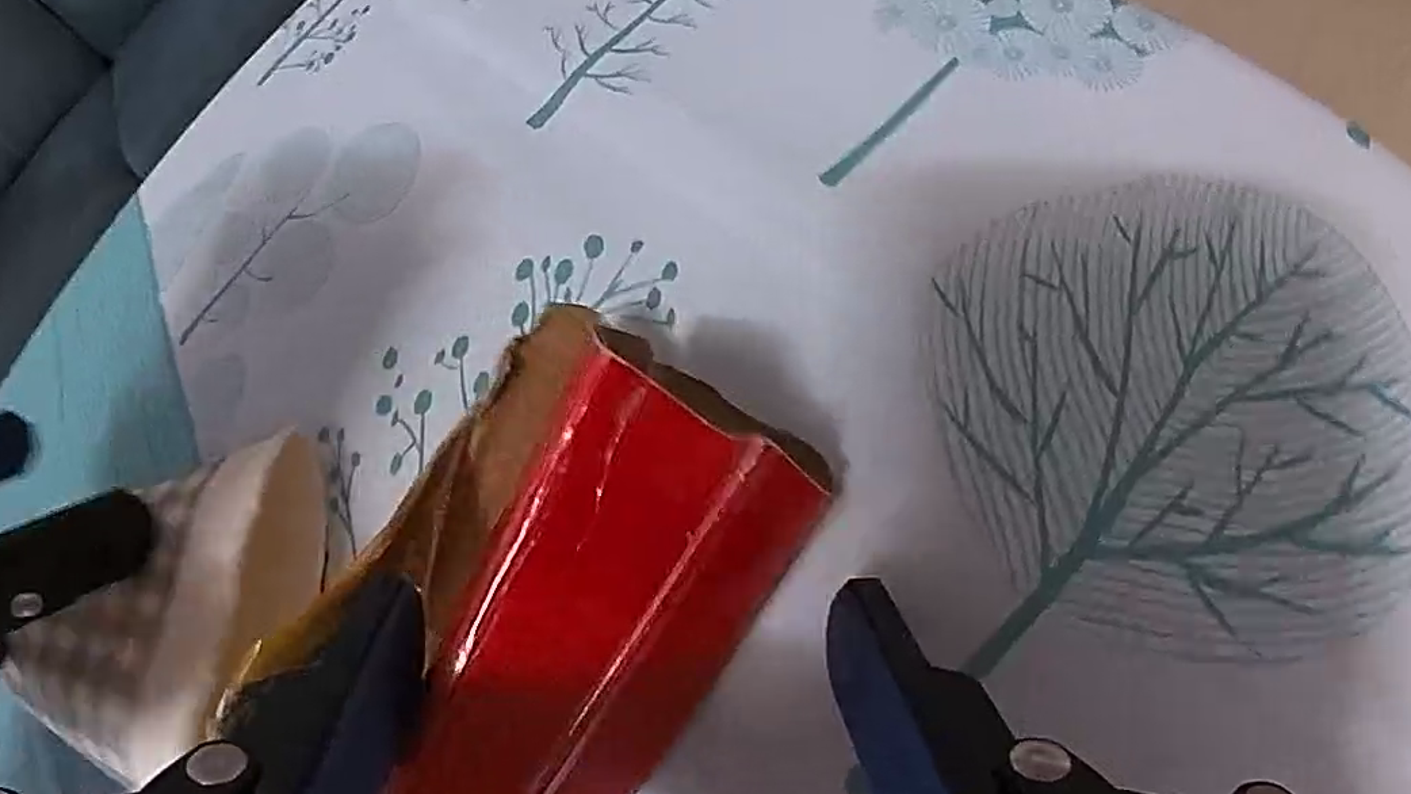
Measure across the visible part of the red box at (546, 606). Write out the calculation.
Real span ≈ 5.6 cm
Opposite edges: (404, 499), (692, 717)
Span in pixels = √((692 - 404)² + (717 - 499)²) = 361 px
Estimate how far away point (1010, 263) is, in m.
0.132
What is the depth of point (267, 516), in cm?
15.2
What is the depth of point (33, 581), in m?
0.117
